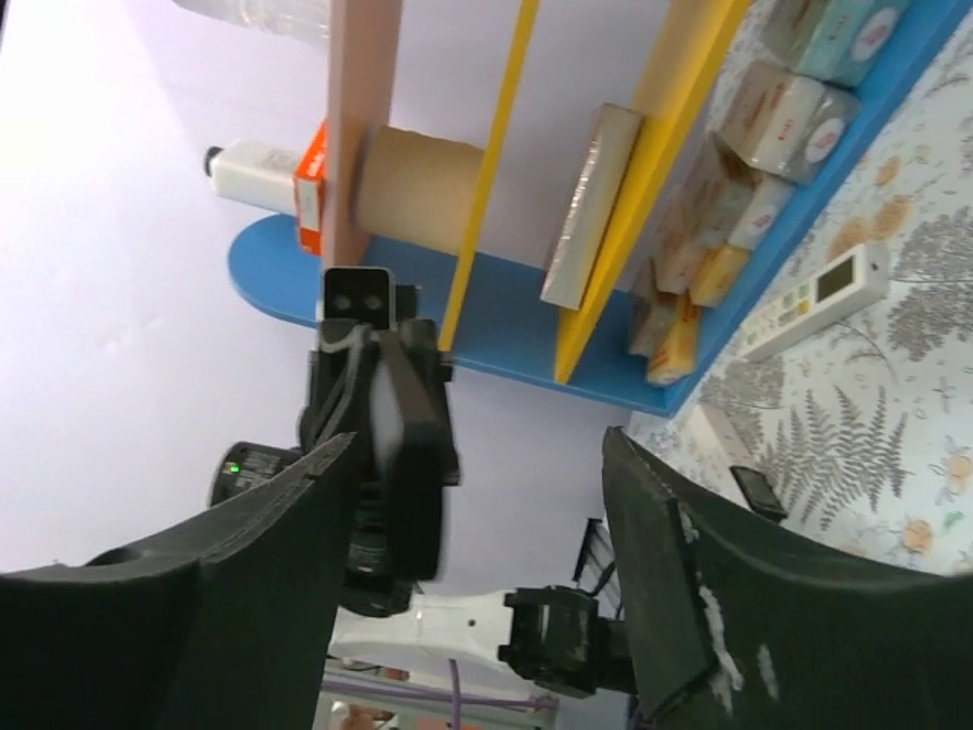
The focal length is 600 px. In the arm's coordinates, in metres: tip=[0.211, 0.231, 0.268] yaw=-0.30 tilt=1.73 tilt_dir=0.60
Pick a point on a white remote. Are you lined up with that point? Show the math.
White remote: pixel (821, 297)
Spot straight below the gripper: (481, 448)
Offset right in the image ≈ 0.082 m
Offset up in the image ≈ 0.281 m
Image right, in the arm's axes = (cos(yaw), sin(yaw)) = (cos(-0.30), sin(-0.30)) = (0.955, -0.296)
Image up, in the arm's axes = (-sin(yaw), cos(yaw)) = (0.296, 0.955)
Move = offset right · image right + offset up · image up = 0.082 · (0.955, -0.296) + 0.281 · (0.296, 0.955) = (0.161, 0.244) m
New position = tip + move = (0.211, 0.231) + (0.161, 0.244) = (0.372, 0.475) m
Distance to move = √(0.161² + 0.244²) = 0.292 m
Lined up (within 0.02 m)? 0.292 ≥ 0.02, so no
